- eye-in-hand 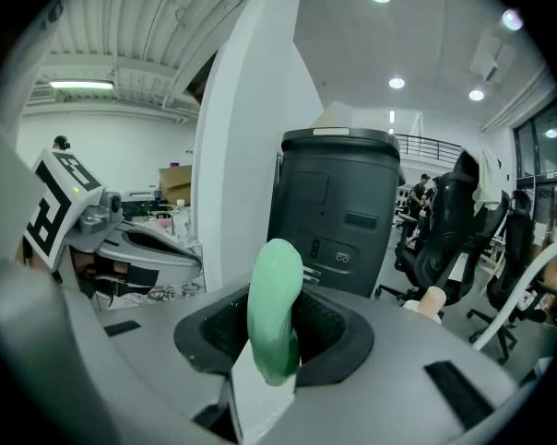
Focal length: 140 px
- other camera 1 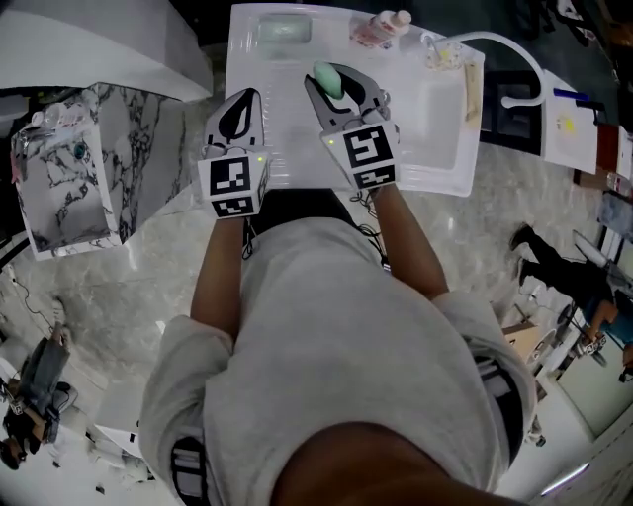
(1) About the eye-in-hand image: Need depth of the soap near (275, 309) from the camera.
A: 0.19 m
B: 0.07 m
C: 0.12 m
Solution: B: 0.07 m
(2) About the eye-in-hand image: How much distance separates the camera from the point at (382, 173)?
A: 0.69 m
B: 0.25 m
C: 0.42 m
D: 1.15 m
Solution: C: 0.42 m
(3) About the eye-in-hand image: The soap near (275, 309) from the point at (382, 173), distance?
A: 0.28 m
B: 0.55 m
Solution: B: 0.55 m
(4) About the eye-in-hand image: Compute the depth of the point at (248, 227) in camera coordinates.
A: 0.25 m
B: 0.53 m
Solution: B: 0.53 m
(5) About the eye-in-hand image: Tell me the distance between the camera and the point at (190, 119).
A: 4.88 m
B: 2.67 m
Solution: B: 2.67 m
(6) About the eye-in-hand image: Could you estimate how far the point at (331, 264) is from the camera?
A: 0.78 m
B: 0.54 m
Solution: B: 0.54 m
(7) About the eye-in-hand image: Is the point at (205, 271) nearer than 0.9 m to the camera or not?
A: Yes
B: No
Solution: A: Yes
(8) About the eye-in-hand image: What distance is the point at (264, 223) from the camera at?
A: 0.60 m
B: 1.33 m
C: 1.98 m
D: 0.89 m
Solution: A: 0.60 m
